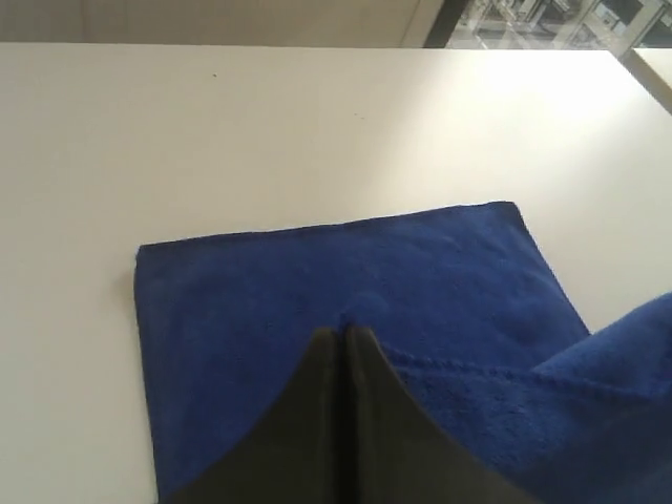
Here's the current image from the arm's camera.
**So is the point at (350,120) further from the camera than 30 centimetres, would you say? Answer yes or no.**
yes

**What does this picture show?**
A dark blue cloth lies partly folded on a pale tabletop, with a dark gripper in front of it at the bottom of the view.

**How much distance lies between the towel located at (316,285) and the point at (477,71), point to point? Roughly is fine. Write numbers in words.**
thirty-four centimetres

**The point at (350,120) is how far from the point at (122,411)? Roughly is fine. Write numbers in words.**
twenty-nine centimetres

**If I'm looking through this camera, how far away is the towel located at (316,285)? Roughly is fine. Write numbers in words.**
thirty-three centimetres

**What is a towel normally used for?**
It is used for drying or wiping things.

